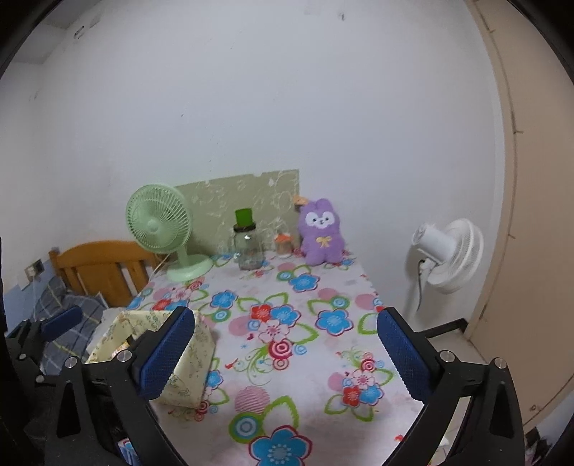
Question: Tell me how far into the scene the white standing fan at <448, 257> sits, measured from the camera. (Unit: mm)
Answer: About 617 millimeters.

Question: Between the surface at <219, 185> and the surface at <293, 329>, which is nearer the lens?
Answer: The surface at <293, 329>.

Question: Estimate depth: the surface at <315, 371>. (Unit: mm)
Answer: About 329 millimeters.

Question: Find the depth of the surface at <352, 410>. (Unit: mm)
Answer: About 249 millimeters.

Question: Is the surface at <196, 397> nearer the camera than the surface at <283, 224>, or is it the reverse?
Answer: The surface at <196, 397>.

Question: Is the surface at <458, 137> at less than 1500 millimeters from the camera? Yes or no?
Answer: Yes.

